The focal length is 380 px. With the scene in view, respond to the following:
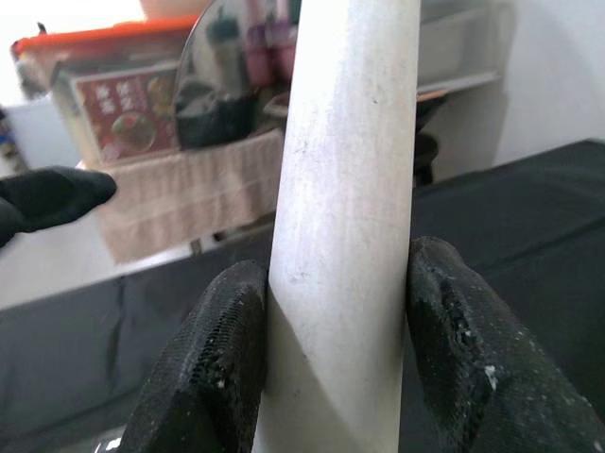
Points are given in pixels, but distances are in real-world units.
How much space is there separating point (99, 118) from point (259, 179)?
366mm

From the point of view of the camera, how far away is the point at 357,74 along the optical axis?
0.085 m

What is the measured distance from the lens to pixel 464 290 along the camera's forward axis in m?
0.069

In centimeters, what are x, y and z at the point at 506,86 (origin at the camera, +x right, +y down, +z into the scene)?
(32.9, -22.1, 62.0)

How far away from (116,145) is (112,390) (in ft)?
2.196

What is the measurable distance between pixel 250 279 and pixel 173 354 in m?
0.023

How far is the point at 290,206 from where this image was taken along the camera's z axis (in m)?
0.086

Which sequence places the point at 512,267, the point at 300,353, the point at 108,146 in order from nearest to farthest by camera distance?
the point at 300,353
the point at 512,267
the point at 108,146

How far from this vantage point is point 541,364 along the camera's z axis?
57 mm

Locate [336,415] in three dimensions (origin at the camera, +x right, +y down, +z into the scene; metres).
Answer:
(0.007, 0.040, 0.078)

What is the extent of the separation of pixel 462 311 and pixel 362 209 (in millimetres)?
29

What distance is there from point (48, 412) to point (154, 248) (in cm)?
68.1

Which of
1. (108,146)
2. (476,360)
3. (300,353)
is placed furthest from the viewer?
(108,146)

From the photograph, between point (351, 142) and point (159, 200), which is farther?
point (159, 200)

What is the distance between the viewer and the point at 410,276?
8.4cm

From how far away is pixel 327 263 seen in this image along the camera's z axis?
0.262ft

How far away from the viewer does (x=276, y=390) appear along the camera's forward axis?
8.2cm

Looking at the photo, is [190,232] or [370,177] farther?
[190,232]

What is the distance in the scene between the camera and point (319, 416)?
78 mm

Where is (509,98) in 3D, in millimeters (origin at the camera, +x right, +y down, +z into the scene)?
(335, -201, 619)

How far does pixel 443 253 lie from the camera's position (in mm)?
82

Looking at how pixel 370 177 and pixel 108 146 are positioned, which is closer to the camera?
pixel 370 177

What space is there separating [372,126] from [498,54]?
661 mm
